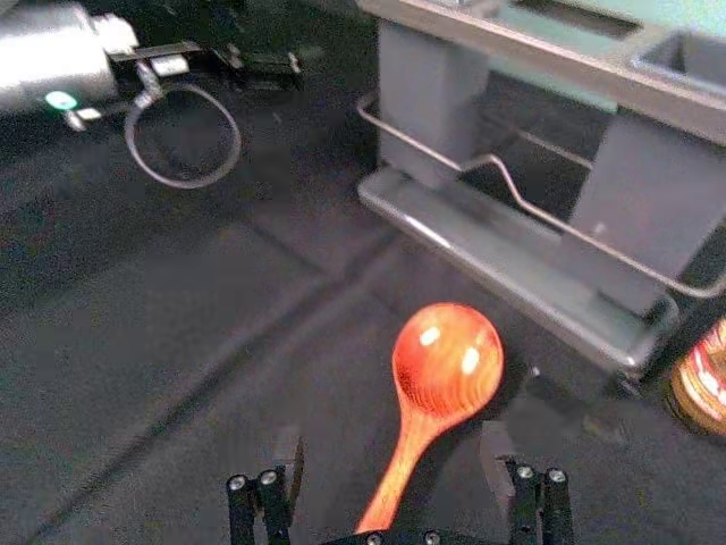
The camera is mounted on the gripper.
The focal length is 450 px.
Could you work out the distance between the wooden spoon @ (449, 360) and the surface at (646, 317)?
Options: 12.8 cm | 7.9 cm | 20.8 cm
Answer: 12.8 cm
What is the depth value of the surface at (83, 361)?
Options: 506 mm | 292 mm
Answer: 292 mm
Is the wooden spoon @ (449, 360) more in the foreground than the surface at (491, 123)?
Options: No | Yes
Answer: Yes
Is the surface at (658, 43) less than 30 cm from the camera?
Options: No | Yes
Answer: Yes
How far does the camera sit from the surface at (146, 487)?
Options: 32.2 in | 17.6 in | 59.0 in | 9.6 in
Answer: 9.6 in
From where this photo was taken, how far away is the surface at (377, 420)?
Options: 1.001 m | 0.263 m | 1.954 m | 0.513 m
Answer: 0.263 m
